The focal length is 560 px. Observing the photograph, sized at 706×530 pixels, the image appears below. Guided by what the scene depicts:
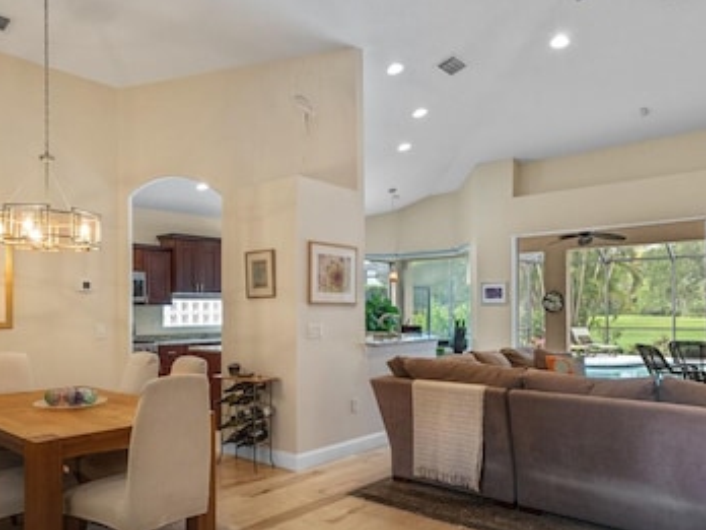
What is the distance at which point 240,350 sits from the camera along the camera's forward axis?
15.5 ft

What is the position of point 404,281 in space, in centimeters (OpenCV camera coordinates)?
(102, 36, 1158)

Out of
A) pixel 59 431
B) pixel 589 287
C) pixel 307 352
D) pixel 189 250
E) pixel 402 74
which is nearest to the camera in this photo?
pixel 59 431

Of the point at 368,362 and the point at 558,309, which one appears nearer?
the point at 368,362

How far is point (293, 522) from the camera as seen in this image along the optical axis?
330 centimetres

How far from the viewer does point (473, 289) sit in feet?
26.8

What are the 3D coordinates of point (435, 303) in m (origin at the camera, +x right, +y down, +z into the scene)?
(1.66, 0.83, 11.66)

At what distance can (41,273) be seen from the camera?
14.9 ft

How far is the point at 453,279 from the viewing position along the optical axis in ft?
37.4

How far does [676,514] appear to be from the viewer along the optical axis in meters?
2.95

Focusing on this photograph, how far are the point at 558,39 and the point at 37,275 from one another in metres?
4.80

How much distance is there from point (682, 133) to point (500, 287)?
2752mm

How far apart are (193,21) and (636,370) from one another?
317 inches

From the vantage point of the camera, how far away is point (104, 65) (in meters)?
4.82

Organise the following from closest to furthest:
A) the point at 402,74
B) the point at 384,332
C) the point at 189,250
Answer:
the point at 402,74 → the point at 384,332 → the point at 189,250

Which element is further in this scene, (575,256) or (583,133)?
(575,256)

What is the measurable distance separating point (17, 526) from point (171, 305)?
4947 mm

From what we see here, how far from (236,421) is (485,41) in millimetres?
3785

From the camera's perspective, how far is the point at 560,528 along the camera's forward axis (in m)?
3.24

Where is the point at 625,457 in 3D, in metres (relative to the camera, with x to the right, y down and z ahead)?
(1.47, 1.05, 3.07)

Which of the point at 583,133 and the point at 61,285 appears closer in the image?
the point at 61,285

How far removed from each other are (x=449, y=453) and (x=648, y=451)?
118 centimetres

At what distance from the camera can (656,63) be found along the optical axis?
5.38m
